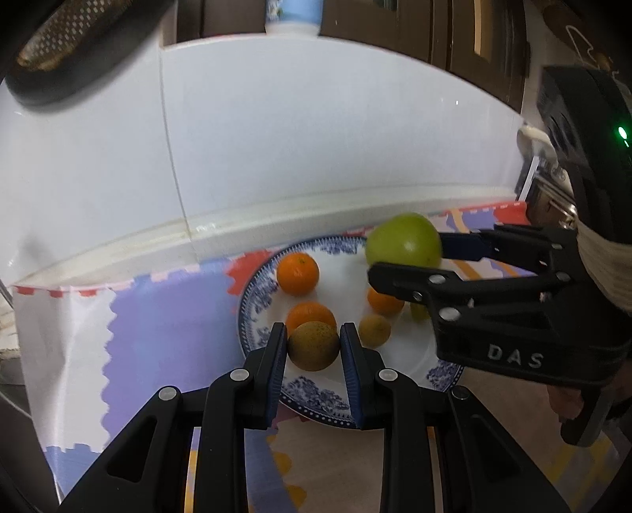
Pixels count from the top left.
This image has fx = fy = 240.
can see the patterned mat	True.
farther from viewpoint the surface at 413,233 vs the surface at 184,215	surface at 184,215
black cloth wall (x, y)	Black cloth wall not found.
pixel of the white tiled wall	316,138
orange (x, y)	297,274
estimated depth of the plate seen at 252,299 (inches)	8.5
